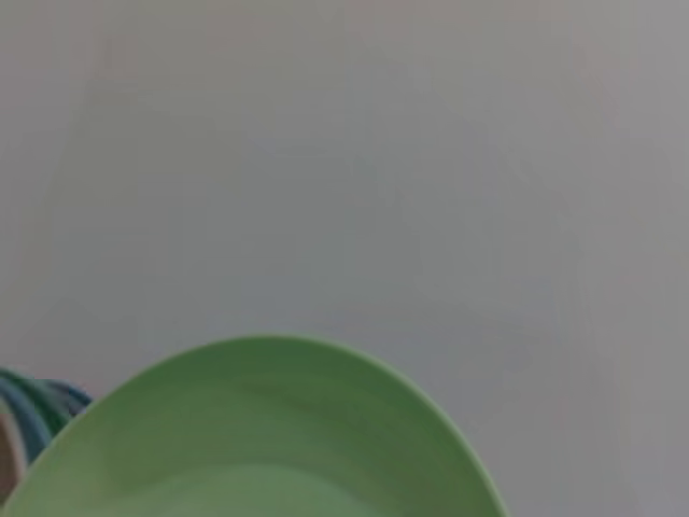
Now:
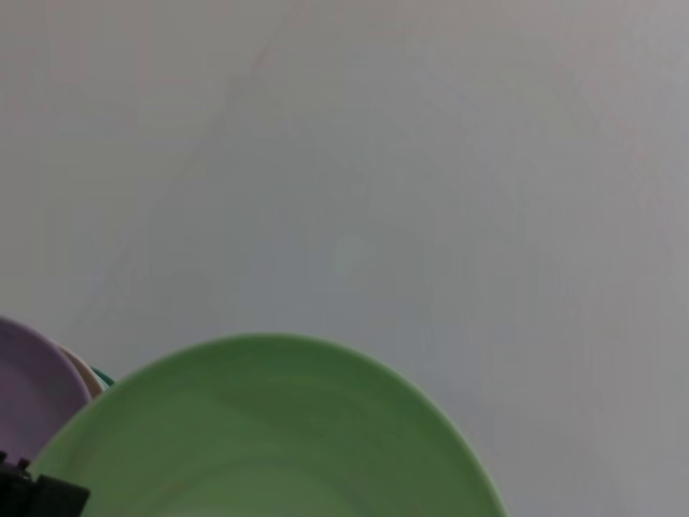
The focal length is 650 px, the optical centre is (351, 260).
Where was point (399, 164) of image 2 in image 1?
[304, 76]
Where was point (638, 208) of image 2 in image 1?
[570, 65]
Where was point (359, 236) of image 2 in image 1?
[276, 163]
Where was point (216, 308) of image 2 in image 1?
[139, 273]
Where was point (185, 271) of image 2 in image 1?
[98, 242]
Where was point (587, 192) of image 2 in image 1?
[511, 60]
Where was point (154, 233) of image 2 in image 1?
[56, 208]
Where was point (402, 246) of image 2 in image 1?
[324, 164]
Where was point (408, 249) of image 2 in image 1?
[331, 165]
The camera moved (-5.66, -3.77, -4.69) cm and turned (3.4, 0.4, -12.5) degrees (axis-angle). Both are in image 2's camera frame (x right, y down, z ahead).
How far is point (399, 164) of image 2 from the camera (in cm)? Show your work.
In image 1: (304, 76)
Lens distortion: small
Without the rotation = (304, 76) rotated by (-3.4, -0.4, 12.5) degrees = (336, 111)
Shift in x = 336 - 399 = -63 px
Pixels from centre = 336 - 351 = -15 px
Depth = (focal length * move right - pixels from centre * move ahead) / shift = (650 * (-5.66) - (-15) * (-4.69)) / (-63) = (-3679 - 70.35) / (-63) = -3749.35 / (-63) = 59.5 cm
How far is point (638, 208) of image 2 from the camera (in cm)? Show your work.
In image 1: (570, 65)
Lens distortion: small
Without the rotation = (570, 65) rotated by (-3.4, -0.4, 12.5) degrees = (594, 157)
Shift in y = 157 - 208 = -51 px
Pixels from centre = 157 - 260 = -103 px
Depth = (focal length * move down - pixels from centre * move ahead) / shift = (650 * (-3.77) - (-103) * (-4.69)) / (-51) = (-2450.5 - 483.07) / (-51) = -2933.57 / (-51) = 57.5 cm
